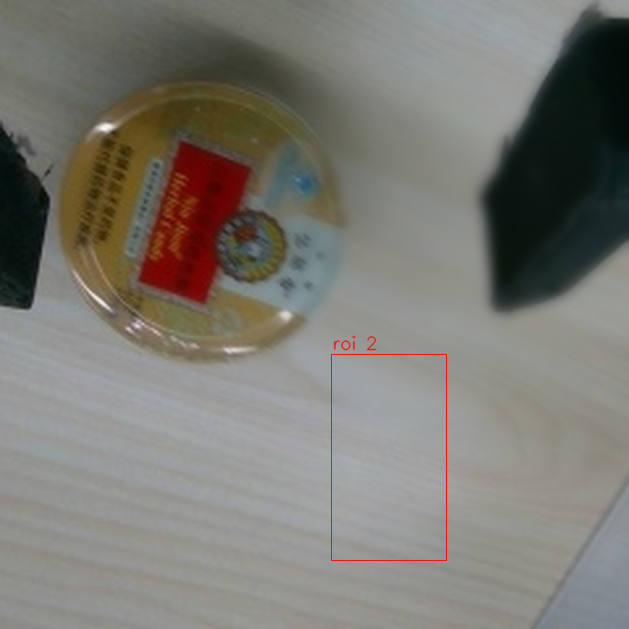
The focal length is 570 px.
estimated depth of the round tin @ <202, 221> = 139 millimetres
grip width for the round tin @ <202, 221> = 69 millimetres
